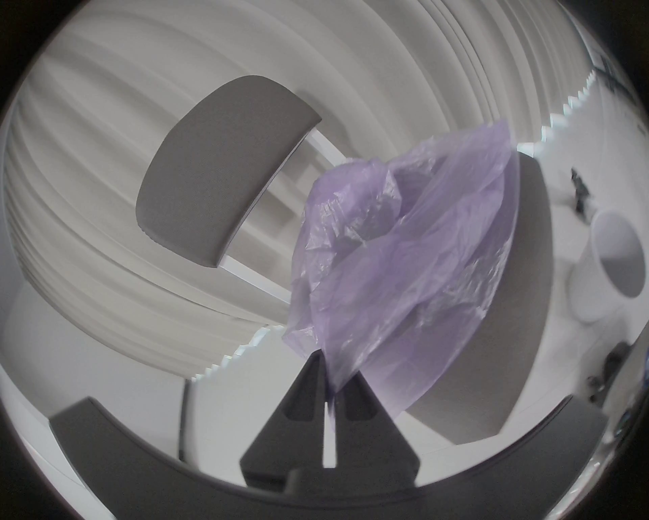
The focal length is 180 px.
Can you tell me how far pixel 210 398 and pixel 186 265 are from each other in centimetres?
158.3

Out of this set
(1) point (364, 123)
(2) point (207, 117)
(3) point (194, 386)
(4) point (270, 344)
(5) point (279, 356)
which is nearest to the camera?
(2) point (207, 117)

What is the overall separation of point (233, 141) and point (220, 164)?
50mm

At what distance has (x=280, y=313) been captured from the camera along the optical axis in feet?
2.86

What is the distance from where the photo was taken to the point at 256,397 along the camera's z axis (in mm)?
880

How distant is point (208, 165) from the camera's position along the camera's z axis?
23.8 centimetres

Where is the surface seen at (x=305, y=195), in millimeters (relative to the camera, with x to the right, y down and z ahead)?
(-58, -192, 490)

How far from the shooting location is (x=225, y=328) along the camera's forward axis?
1021 mm

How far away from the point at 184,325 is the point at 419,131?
1573 mm

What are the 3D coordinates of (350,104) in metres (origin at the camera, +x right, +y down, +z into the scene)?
(0.062, -0.384, 0.338)

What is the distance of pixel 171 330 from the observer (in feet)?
3.11

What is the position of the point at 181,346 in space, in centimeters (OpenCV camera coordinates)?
(-118.0, 69.8, 109.3)

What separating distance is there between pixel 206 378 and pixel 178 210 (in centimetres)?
217.6

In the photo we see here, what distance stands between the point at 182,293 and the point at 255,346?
66.7 centimetres

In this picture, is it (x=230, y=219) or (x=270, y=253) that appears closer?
(x=230, y=219)

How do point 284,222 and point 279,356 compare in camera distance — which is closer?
point 284,222

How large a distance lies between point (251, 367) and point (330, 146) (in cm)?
134.6

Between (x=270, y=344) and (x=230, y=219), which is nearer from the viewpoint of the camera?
(x=230, y=219)

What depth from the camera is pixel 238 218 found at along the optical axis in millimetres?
277

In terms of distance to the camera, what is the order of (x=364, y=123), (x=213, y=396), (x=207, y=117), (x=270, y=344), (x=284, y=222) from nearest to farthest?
(x=207, y=117) → (x=364, y=123) → (x=284, y=222) → (x=270, y=344) → (x=213, y=396)

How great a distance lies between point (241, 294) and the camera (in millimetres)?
727

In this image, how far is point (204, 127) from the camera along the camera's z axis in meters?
0.22

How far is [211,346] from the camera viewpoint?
3.748ft
